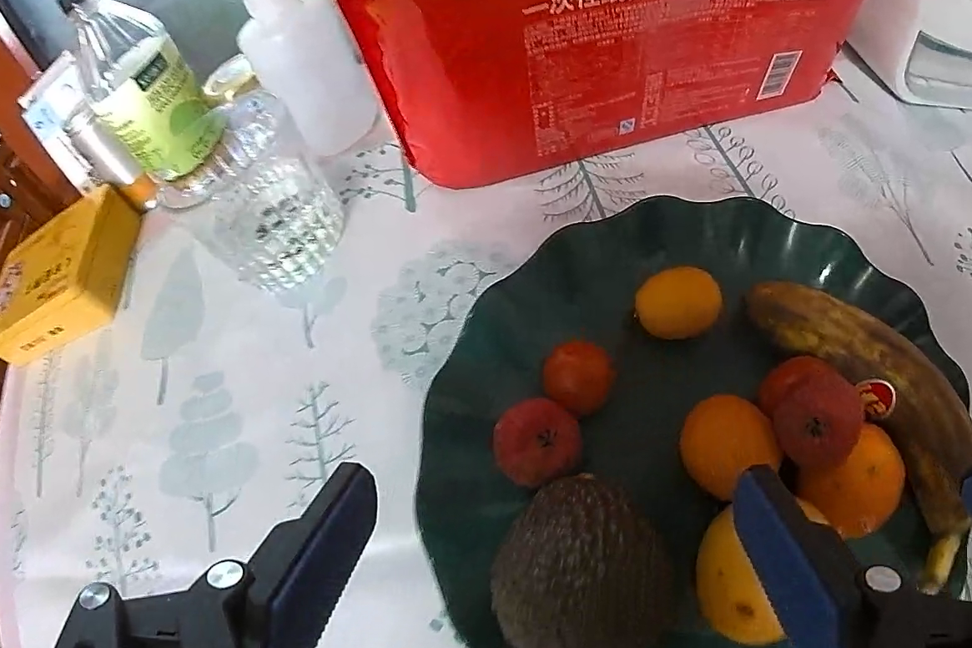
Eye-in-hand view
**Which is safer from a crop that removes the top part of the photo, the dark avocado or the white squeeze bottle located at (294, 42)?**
the dark avocado

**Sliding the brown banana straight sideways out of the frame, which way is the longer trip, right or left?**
left

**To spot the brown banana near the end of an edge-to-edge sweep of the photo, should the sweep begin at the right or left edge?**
left

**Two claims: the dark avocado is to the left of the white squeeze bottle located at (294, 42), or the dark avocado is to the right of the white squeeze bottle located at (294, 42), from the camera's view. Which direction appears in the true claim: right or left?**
right

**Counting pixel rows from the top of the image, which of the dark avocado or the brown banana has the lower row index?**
the brown banana

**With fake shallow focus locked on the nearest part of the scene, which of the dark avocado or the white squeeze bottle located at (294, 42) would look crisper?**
the dark avocado

